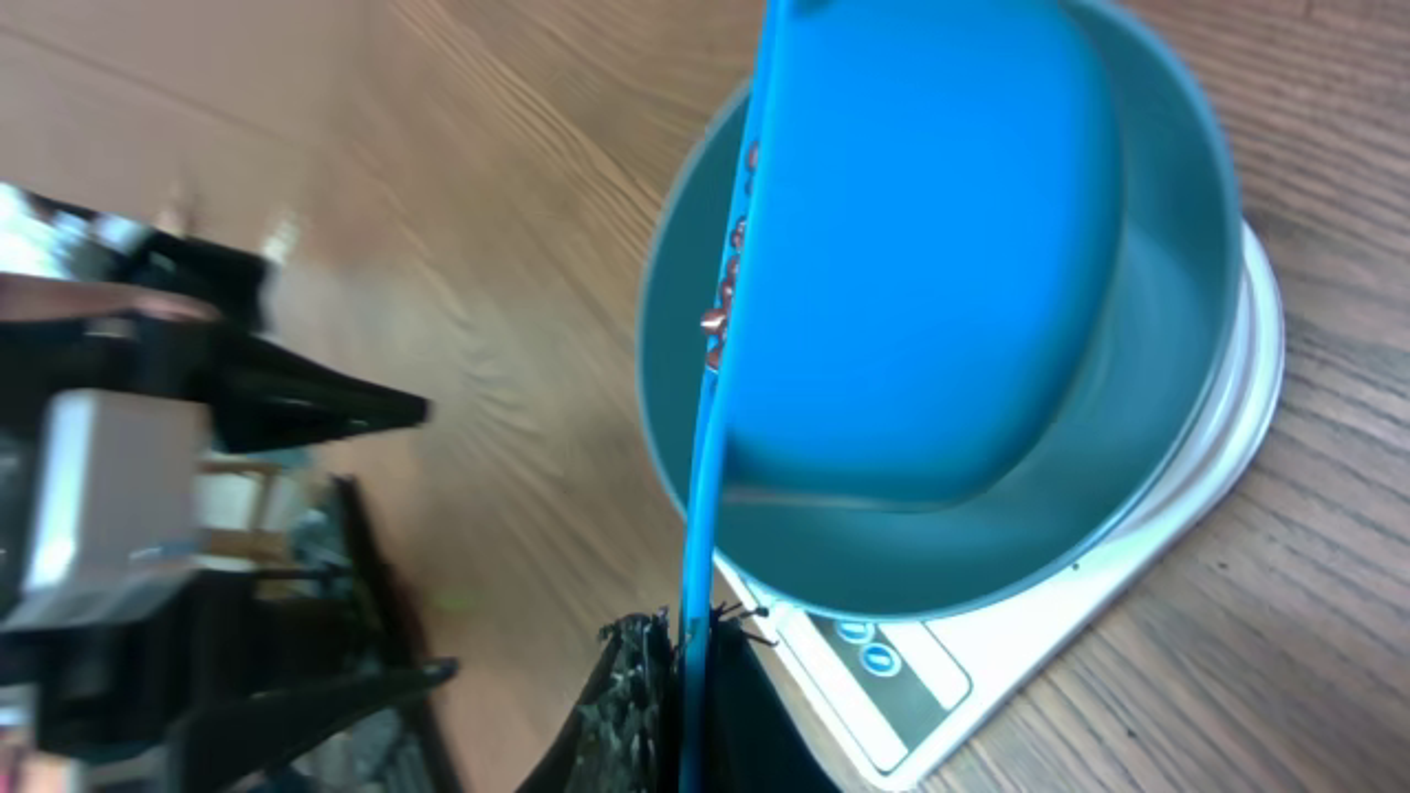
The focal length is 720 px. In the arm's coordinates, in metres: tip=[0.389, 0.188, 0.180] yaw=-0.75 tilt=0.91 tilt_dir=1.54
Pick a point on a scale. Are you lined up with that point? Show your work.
Scale: pixel (908, 681)
Spot straight below the gripper: (945, 614)
Error right in the picture ~ -0.050 m
Error up in the picture ~ -0.031 m
Picture right, in the arm's axes = (cos(yaw), sin(yaw)) = (cos(-0.75), sin(-0.75)) = (0.732, -0.682)
Picture up, in the arm's axes = (-sin(yaw), cos(yaw)) = (0.682, 0.732)
Move = error right * picture right + error up * picture up = -0.050 * (0.732, -0.682) + (-0.031) * (0.682, 0.732) = (-0.058, 0.011) m
Target = tip + move = (0.389, 0.188) + (-0.058, 0.011) = (0.331, 0.199) m
Length of the move = sqrt((-0.058)**2 + 0.011**2) = 0.059 m
Lined up (within 0.02 m)? 0.059 >= 0.02, so no
